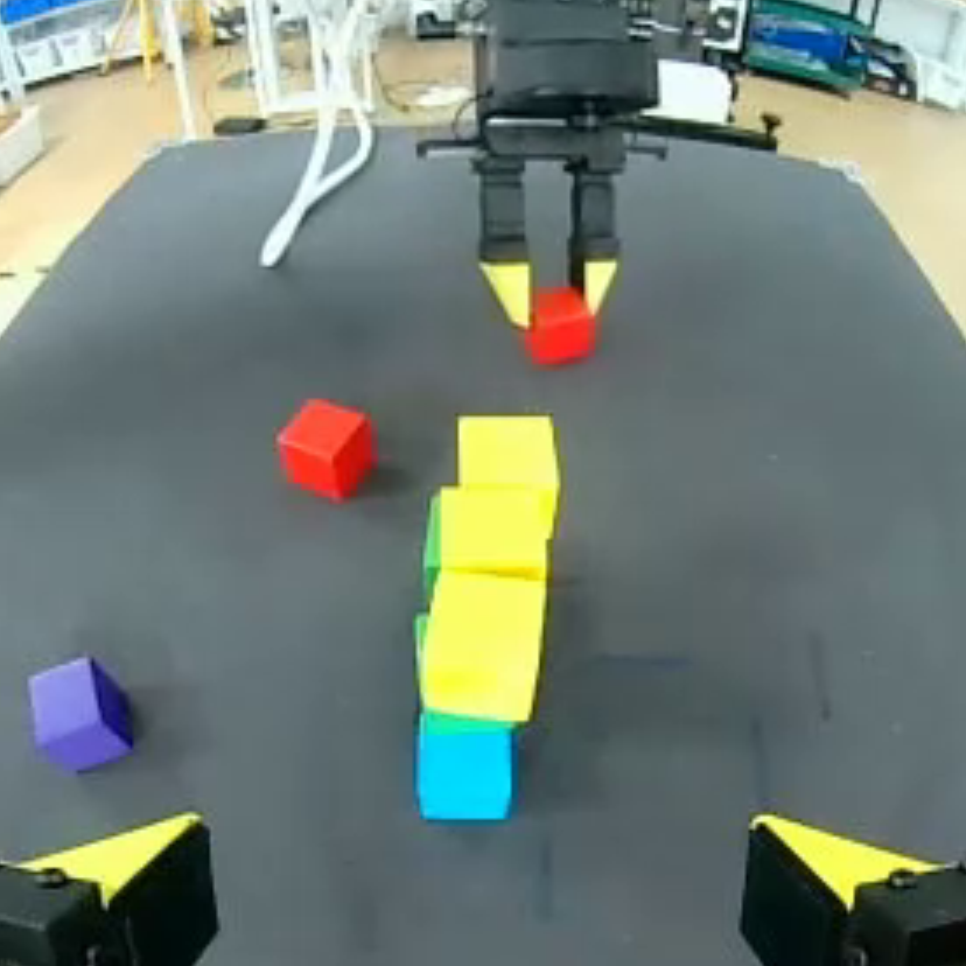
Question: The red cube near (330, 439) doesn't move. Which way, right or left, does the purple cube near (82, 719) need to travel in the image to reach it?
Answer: Right

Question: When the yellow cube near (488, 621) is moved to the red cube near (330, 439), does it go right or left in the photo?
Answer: Left

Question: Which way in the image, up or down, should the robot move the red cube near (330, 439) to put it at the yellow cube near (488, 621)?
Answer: Down

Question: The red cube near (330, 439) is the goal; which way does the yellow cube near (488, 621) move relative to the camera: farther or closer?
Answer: Farther

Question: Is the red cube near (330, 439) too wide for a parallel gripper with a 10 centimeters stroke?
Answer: No

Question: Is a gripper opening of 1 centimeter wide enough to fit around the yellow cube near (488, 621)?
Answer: No

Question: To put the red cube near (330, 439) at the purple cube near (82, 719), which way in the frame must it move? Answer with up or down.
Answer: Down

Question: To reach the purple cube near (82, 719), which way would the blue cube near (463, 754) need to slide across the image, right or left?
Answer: Left

